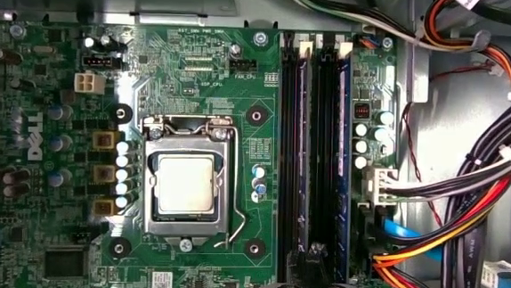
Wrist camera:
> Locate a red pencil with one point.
not in the image
> the square silver processor, width
(in millimetres) Just the number.
31
